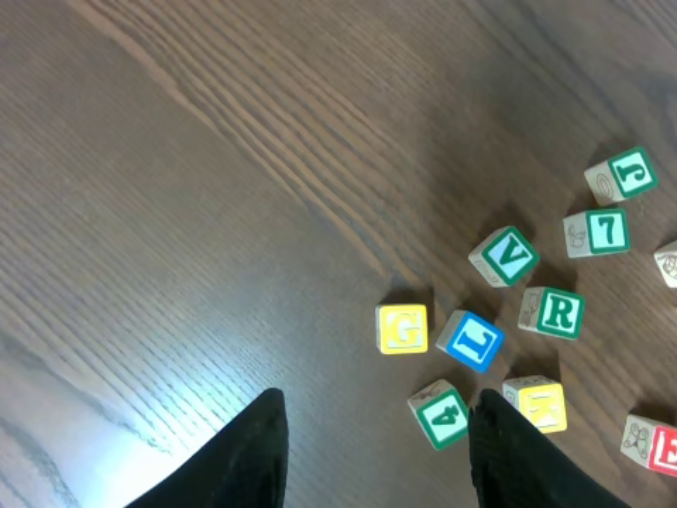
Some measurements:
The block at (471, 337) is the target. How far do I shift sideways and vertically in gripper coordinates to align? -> right by 6 cm, down by 11 cm
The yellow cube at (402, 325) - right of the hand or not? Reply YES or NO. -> YES
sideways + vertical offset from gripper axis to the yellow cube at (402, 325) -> right by 2 cm, down by 10 cm
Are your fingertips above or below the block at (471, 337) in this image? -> below
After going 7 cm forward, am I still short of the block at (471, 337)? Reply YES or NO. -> YES
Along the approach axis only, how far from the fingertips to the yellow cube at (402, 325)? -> about 17 cm
